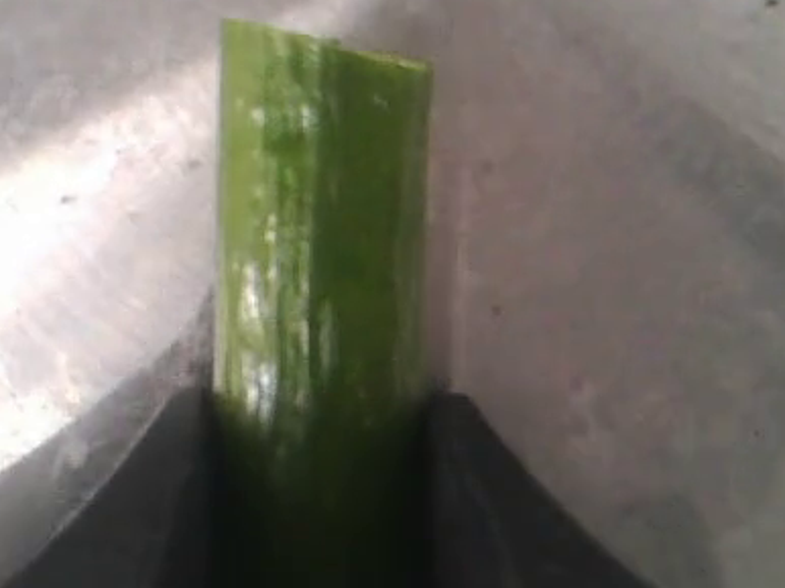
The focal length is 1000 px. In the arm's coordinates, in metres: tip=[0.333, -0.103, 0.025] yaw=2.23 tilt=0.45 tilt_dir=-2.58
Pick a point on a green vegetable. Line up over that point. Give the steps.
Green vegetable: at (324, 226)
Going straight down, the gripper lands at: (319, 468)
Offset right in the picture ≈ -0.001 m
Offset up in the picture ≈ 0.028 m
Picture right, in the arm's axes = (cos(yaw), sin(yaw)) = (cos(2.23), sin(2.23)) = (-0.612, 0.790)
Picture up, in the arm's axes = (-sin(yaw), cos(yaw)) = (-0.790, -0.612)
Move = offset right × picture right + offset up × picture up = -0.001 × (-0.612, 0.790) + 0.028 × (-0.790, -0.612) = (-0.022, -0.018) m
Target = tip + move = (0.333, -0.103) + (-0.022, -0.018) = (0.311, -0.121) m
Length of the move = √((-0.022)² + (-0.018)²) = 0.028 m
Already lined up (within 0.02 m)? 0.028 ≥ 0.02, so no
